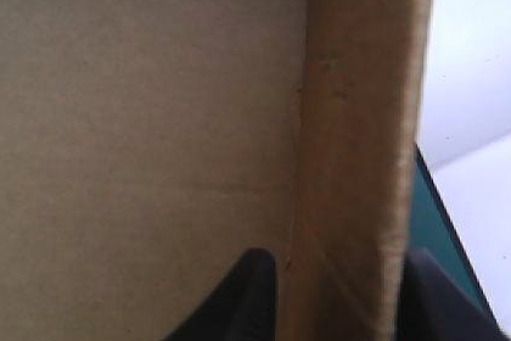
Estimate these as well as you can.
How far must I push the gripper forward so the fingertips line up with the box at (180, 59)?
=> 0.061 metres
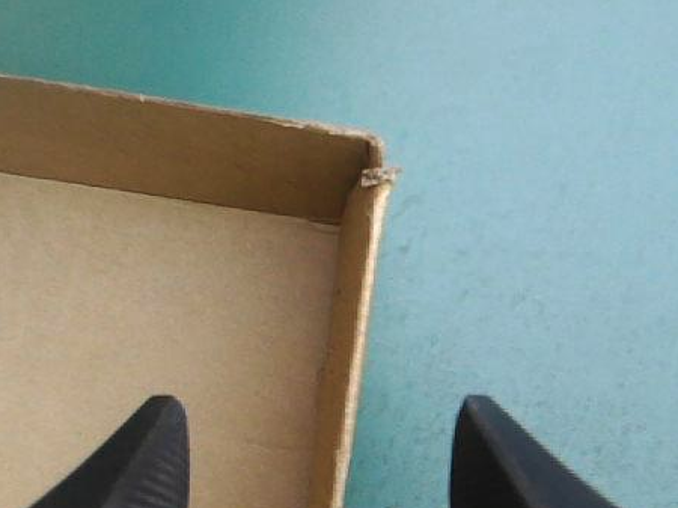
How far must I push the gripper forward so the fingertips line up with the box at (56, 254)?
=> 0.188 metres
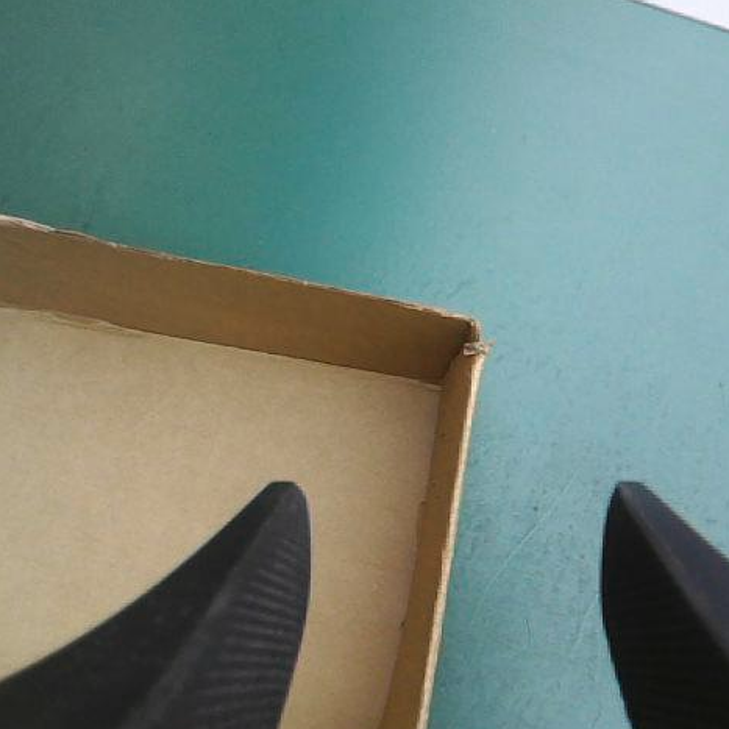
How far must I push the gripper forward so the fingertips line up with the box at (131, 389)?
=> 0.250 metres
